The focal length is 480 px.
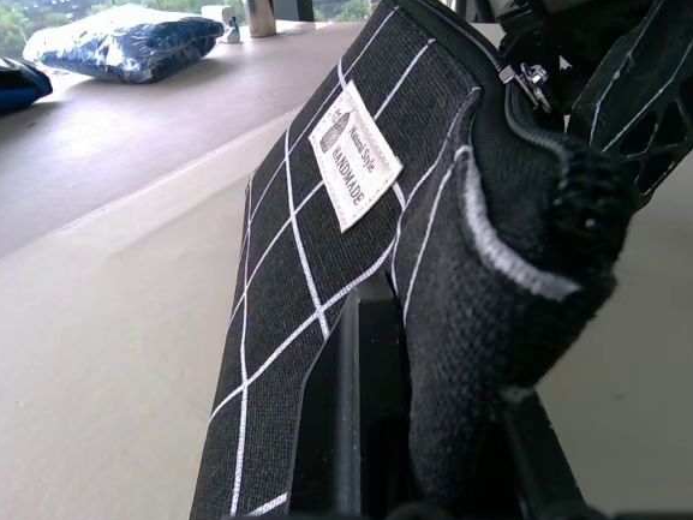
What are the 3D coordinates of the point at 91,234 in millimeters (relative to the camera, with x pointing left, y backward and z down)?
(120, -223, -12)

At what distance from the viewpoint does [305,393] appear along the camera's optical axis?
0.236ft

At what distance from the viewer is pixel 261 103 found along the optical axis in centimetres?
38.5

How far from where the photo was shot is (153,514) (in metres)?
0.11

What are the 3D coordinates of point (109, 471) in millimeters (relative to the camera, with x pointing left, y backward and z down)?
(60, -118, 54)

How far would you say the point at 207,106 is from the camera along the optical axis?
39.3 cm

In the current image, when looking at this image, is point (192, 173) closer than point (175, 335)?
No

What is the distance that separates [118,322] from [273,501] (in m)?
0.10

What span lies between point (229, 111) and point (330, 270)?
29.4 centimetres

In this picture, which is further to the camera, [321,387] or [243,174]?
[243,174]

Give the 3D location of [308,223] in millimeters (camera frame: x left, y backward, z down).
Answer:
(12, -145, -11)

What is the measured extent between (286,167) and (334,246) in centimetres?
6.4

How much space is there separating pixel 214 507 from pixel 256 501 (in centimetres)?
1.4

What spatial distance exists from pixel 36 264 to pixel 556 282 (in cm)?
22.0

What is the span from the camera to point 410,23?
13.3 centimetres

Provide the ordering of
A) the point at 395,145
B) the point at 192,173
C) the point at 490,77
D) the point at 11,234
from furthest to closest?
the point at 192,173, the point at 11,234, the point at 395,145, the point at 490,77

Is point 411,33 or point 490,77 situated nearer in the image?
point 490,77

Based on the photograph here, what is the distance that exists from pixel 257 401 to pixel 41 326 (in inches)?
3.94

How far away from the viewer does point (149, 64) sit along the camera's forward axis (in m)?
0.48

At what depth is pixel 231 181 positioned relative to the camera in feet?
0.86

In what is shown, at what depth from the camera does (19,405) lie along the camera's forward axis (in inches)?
5.44

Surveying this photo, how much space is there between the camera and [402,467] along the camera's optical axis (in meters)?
0.06

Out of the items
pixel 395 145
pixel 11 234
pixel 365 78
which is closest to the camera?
pixel 395 145
